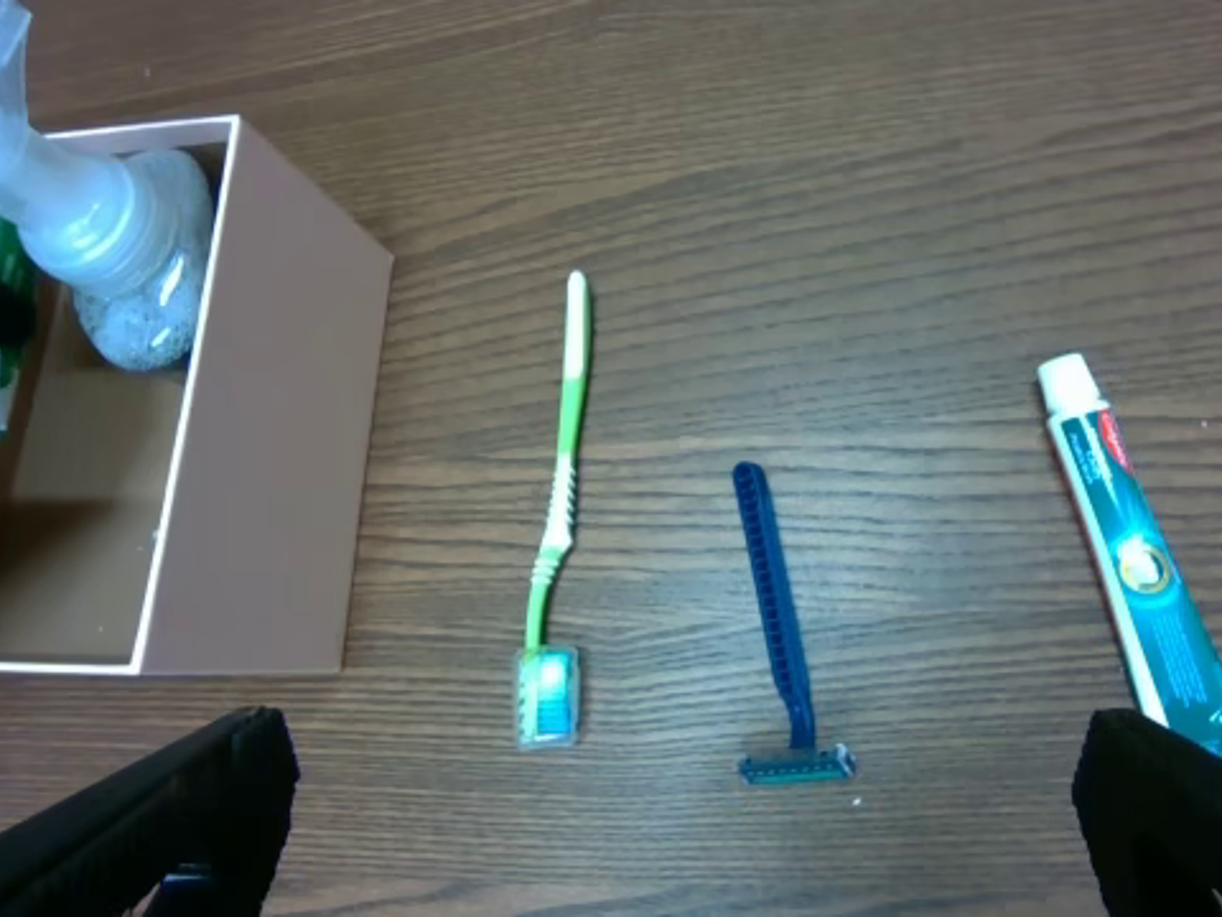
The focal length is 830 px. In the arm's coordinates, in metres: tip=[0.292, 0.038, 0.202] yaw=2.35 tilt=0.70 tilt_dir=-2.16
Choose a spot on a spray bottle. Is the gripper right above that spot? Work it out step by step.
Spray bottle: pixel (110, 215)
Going straight down, the gripper lands at: (773, 698)
Error right in the picture ≈ -0.190 m
Error up in the picture ≈ 0.141 m
Picture right, in the arm's axes = (cos(yaw), sin(yaw)) = (cos(2.35), sin(2.35)) = (-0.703, 0.711)
Picture up, in the arm's axes = (-sin(yaw), cos(yaw)) = (-0.711, -0.703)
Move = error right × picture right + error up × picture up = -0.190 × (-0.703, 0.711) + 0.141 × (-0.711, -0.703) = (0.033, -0.234) m
Goal = tip + move = (0.292, 0.038) + (0.033, -0.234) = (0.325, -0.196) m
Length of the move = √(0.033² + (-0.234)²) = 0.236 m
Lined up (within 0.02 m)? 0.236 ≥ 0.02, so no
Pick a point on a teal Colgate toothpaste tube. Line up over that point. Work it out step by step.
Teal Colgate toothpaste tube: pixel (1185, 696)
Going straight down, the gripper lands at: (773, 698)
Error right in the picture ≈ 0.131 m
Error up in the picture ≈ 0.002 m
Picture right, in the arm's axes = (cos(yaw), sin(yaw)) = (cos(2.35), sin(2.35)) = (-0.703, 0.711)
Picture up, in the arm's axes = (-sin(yaw), cos(yaw)) = (-0.711, -0.703)
Move = error right × picture right + error up × picture up = 0.131 × (-0.703, 0.711) + 0.002 × (-0.711, -0.703) = (-0.094, 0.092) m
Goal = tip + move = (0.292, 0.038) + (-0.094, 0.092) = (0.198, 0.130) m
Length of the move = √((-0.094)² + 0.092²) = 0.132 m
Lined up to begin with (within 0.02 m)? 0.132 ≥ 0.02, so no
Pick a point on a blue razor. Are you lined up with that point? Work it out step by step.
Blue razor: pixel (808, 765)
Going straight down, the gripper lands at: (773, 698)
Error right in the picture ≈ 0.011 m
Error up in the picture ≈ -0.022 m
Picture right, in the arm's axes = (cos(yaw), sin(yaw)) = (cos(2.35), sin(2.35)) = (-0.703, 0.711)
Picture up, in the arm's axes = (-sin(yaw), cos(yaw)) = (-0.711, -0.703)
Move = error right × picture right + error up × picture up = 0.011 × (-0.703, 0.711) + (-0.022) × (-0.711, -0.703) = (0.008, 0.023) m
Goal = tip + move = (0.292, 0.038) + (0.008, 0.023) = (0.300, 0.061) m
Length of the move = √(0.008² + 0.023²) = 0.024 m
Lined up (within 0.02 m)? 0.024 ≥ 0.02, so no
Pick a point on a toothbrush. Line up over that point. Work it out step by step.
Toothbrush: pixel (546, 663)
Going straight down, the gripper lands at: (773, 698)
Error right in the picture ≈ -0.083 m
Error up in the picture ≈ 0.012 m
Picture right, in the arm's axes = (cos(yaw), sin(yaw)) = (cos(2.35), sin(2.35)) = (-0.703, 0.711)
Picture up, in the arm's axes = (-sin(yaw), cos(yaw)) = (-0.711, -0.703)
Move = error right × picture right + error up × picture up = -0.083 × (-0.703, 0.711) + 0.012 × (-0.711, -0.703) = (0.050, -0.067) m
Goal = tip + move = (0.292, 0.038) + (0.050, -0.067) = (0.342, -0.029) m
Length of the move = √(0.050² + (-0.067)²) = 0.084 m
Lined up to begin with (within 0.02 m)? 0.084 ≥ 0.02, so no
